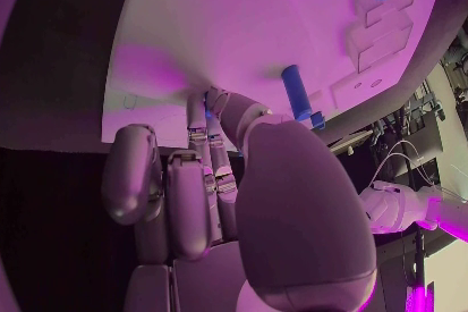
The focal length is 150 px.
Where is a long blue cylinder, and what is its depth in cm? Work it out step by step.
Position in the image: (295, 89)
Endpoints: (288, 67), (304, 118)
Span in the image = √((304 - 288)² + (118 - 67)²) = 53 px
Actual span ≈ 4.1 cm
Distance = focal length × actual span / span in the image = 150 × 4.1 / 53 = 11.6 cm
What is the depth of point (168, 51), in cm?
9.0
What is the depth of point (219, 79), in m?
0.135
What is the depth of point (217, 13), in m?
0.079
